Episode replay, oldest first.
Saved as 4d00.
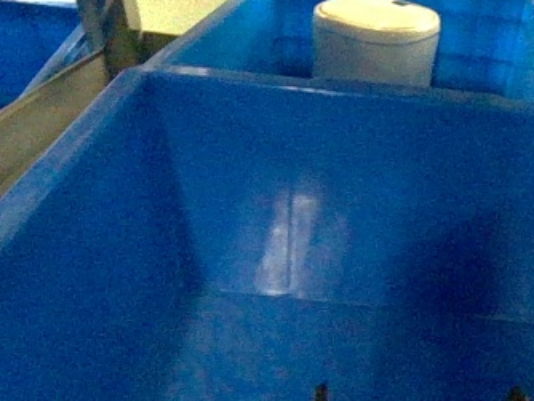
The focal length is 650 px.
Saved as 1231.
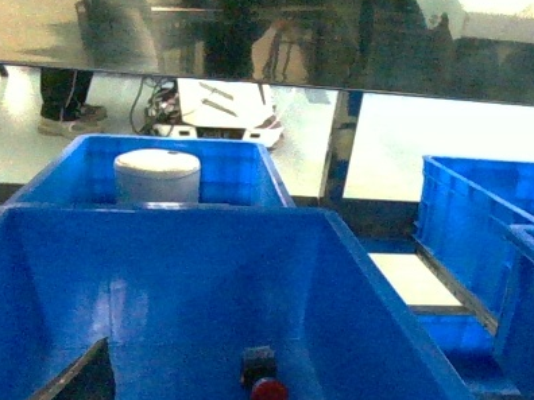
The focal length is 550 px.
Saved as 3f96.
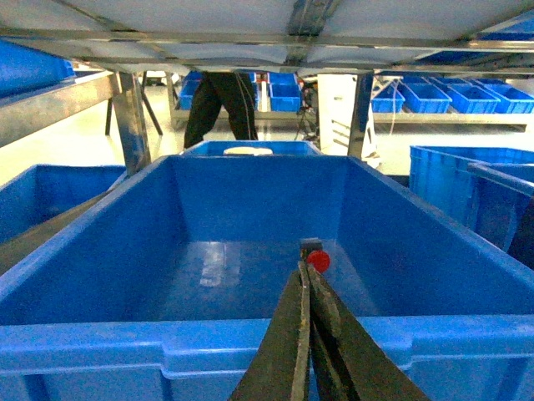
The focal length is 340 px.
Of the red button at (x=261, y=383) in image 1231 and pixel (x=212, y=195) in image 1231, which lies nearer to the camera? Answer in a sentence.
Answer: Of the red button at (x=261, y=383) in image 1231 and pixel (x=212, y=195) in image 1231, the camera is closer to the red button at (x=261, y=383) in image 1231.
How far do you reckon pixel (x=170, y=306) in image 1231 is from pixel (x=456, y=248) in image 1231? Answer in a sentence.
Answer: The 3D distance between pixel (x=170, y=306) in image 1231 and pixel (x=456, y=248) in image 1231 comes to 20.5in.
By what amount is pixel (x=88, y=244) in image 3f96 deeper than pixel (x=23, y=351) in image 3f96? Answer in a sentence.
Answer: Measured from the camera, pixel (x=88, y=244) in image 3f96 sits behind pixel (x=23, y=351) in image 3f96 by 5.3in.
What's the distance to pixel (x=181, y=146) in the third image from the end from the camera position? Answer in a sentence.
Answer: The range from the camera to pixel (x=181, y=146) in the third image from the end is 17.7in.
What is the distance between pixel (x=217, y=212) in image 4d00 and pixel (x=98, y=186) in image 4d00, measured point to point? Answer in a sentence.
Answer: The actual distance between pixel (x=217, y=212) in image 4d00 and pixel (x=98, y=186) in image 4d00 is close to 5.0in.
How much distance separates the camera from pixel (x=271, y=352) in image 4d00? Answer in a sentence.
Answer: The distance from the camera to pixel (x=271, y=352) in image 4d00 comes out to 17.7in.
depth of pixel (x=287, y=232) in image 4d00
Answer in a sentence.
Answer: Pixel (x=287, y=232) in image 4d00 appears at a camera distance of 18.4in.
